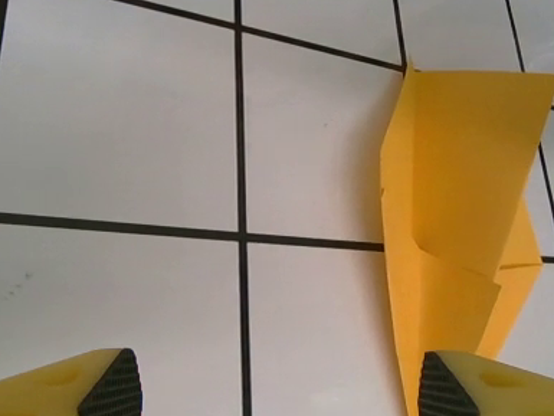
What's the depth of pixel (76, 55) in this frame? Answer: Maybe 221 mm.
How far does the camera sit from pixel (192, 172)? Answer: It's 231 mm away.
how far away is pixel (541, 398) from the camera in this shot Answer: Depth: 75 mm.
Guess how far pixel (265, 360) is from the lens. Answer: 224 mm from the camera.
Need depth of pixel (410, 372) from the camera. Answer: It's roughly 248 mm from the lens.
